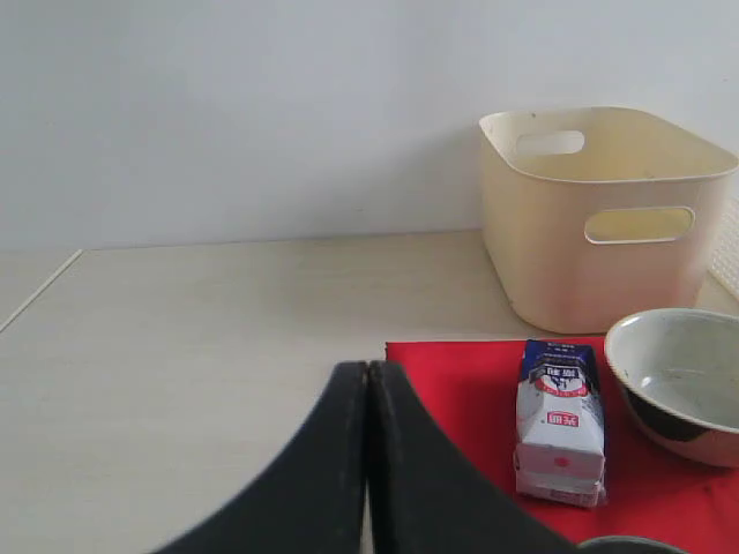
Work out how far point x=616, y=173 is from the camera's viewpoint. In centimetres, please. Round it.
67 cm

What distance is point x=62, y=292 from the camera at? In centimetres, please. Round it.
63 cm

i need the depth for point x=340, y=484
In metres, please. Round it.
0.07 m

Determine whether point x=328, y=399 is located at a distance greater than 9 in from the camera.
no

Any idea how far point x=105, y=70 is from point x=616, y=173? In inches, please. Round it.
23 in

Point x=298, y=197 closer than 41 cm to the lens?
no

